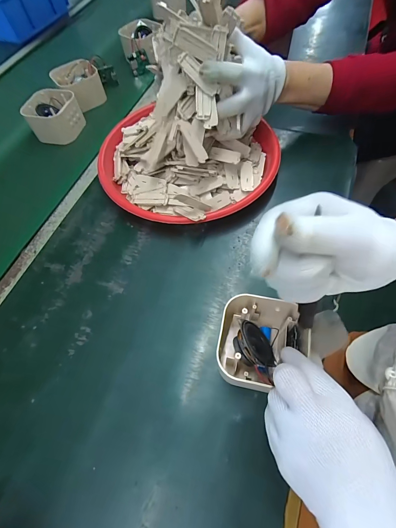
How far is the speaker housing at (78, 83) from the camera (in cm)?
59.1
